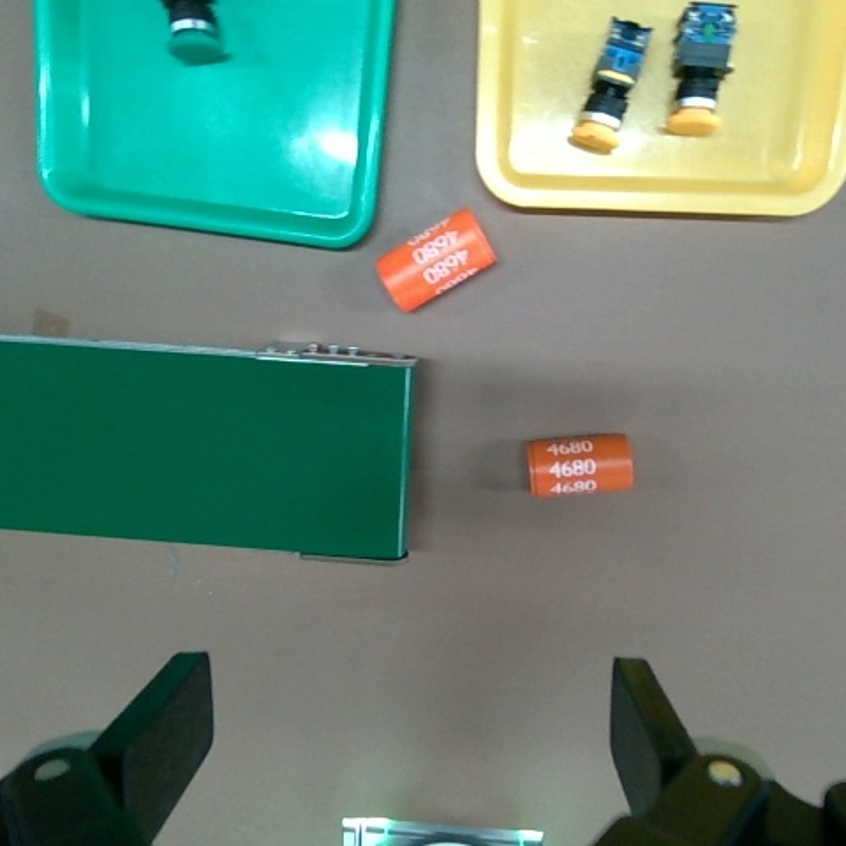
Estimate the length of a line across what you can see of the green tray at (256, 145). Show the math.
Actual size ≈ 25.4 cm
Edge pixels: (37, 124), (383, 124)
Apparent size = 383 - 37 = 346 px
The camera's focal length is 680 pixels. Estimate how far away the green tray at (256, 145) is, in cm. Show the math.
Distance from the camera = focal length · actual size / apparent size = 680 · 25.4 / 346 = 49.9 cm
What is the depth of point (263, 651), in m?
0.624
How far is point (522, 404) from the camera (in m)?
0.560
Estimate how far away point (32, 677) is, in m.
0.642
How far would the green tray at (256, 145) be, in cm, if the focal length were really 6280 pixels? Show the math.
Distance from the camera = focal length · actual size / apparent size = 6280 · 25.4 / 346 = 461.0 cm
